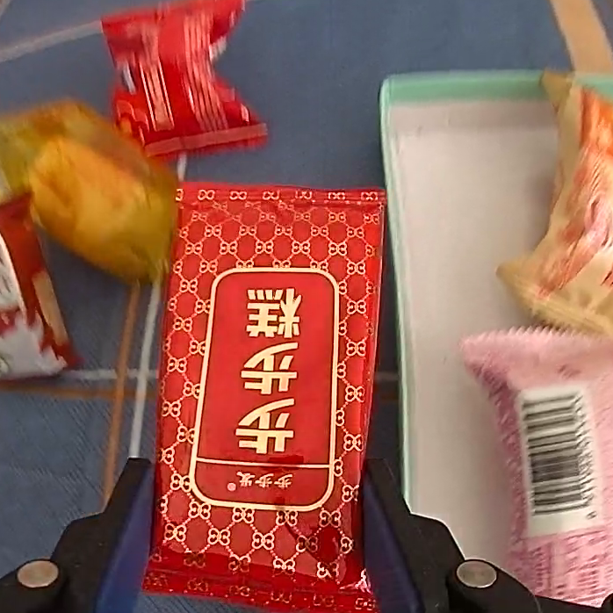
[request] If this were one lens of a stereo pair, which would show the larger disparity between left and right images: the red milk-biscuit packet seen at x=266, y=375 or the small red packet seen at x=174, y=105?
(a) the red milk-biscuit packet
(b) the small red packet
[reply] (a) the red milk-biscuit packet
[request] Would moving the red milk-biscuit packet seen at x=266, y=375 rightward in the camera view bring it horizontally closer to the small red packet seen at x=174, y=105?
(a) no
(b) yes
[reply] (a) no
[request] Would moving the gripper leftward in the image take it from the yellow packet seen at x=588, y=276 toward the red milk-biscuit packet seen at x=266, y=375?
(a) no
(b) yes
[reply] (b) yes
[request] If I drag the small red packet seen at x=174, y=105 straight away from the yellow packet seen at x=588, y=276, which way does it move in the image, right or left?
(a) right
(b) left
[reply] (b) left
